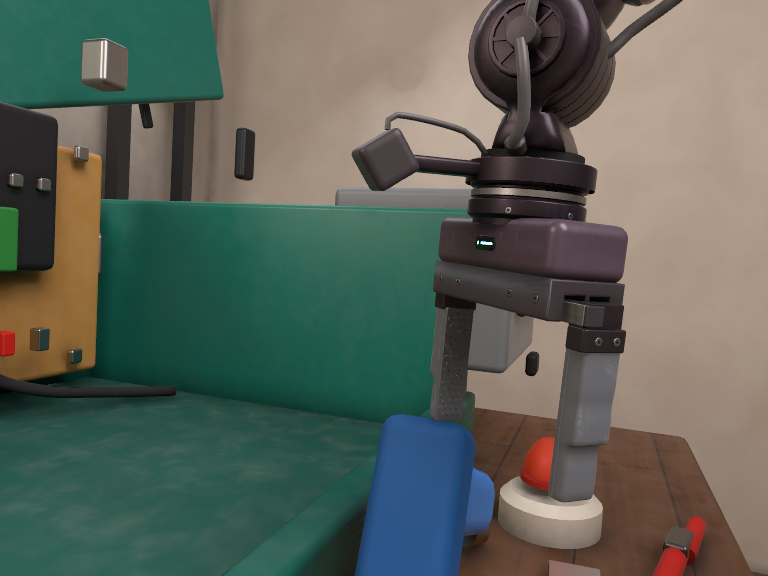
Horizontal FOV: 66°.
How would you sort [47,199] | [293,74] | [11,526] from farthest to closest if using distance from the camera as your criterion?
[293,74]
[47,199]
[11,526]

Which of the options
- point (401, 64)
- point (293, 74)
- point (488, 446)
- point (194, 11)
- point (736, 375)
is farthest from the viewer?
point (293, 74)

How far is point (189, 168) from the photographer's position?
8.223ft

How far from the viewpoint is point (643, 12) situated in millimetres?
2249

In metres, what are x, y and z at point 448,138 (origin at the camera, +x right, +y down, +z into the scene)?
(0.272, -0.631, 2.520)

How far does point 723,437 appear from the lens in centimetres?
219.7

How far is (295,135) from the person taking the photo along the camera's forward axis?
2767 mm

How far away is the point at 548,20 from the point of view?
287 millimetres

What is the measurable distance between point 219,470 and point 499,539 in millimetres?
310

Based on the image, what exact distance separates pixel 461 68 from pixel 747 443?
1817mm

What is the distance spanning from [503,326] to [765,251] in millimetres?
1779

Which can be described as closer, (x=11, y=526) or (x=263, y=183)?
(x=11, y=526)

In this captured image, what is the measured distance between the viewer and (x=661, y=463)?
2.948ft

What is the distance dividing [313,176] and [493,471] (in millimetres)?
2120

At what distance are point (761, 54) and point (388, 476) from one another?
239.3 centimetres

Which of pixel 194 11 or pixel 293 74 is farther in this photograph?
pixel 293 74

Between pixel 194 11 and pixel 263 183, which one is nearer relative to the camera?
pixel 194 11

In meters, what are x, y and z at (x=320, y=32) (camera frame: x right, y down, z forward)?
(-0.288, -1.160, 2.709)

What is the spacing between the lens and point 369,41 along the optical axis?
103.50 inches

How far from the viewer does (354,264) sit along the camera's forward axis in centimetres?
89.6

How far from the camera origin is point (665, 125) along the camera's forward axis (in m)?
2.235

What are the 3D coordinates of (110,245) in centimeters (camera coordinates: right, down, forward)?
(-48.4, -7.5, 105.5)

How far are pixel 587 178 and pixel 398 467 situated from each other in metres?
0.210
